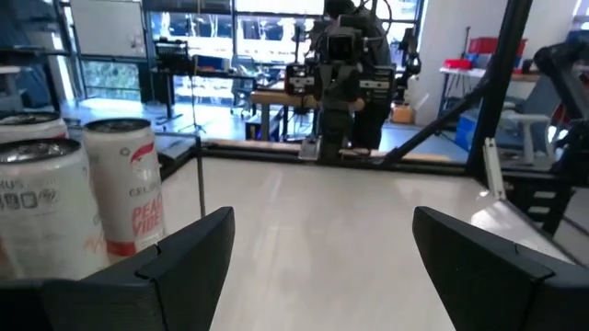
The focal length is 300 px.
From the fingertips, how far forward (along the gripper axis) is the slim white can at (25, 125)?
Answer: 11.8 cm
By how much, and which way, is the slim white can at (25, 125) off to the side of the gripper?
Answer: 21.1 cm left
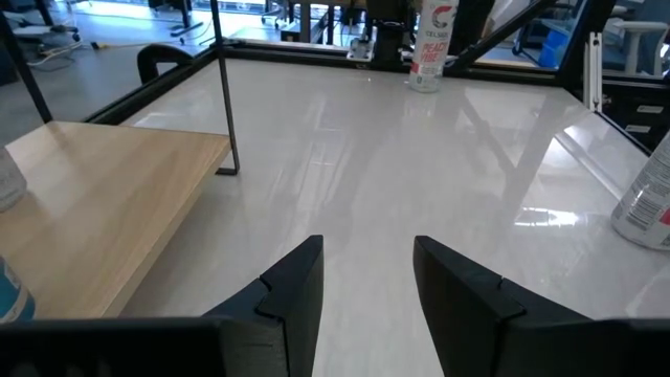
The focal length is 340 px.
From the fingertips, how far forward (along the gripper axis) is the blue can?
Answer: 2.9 cm
By how much, and which way, is the blue can off to the side of the gripper?
Answer: 15.6 cm left
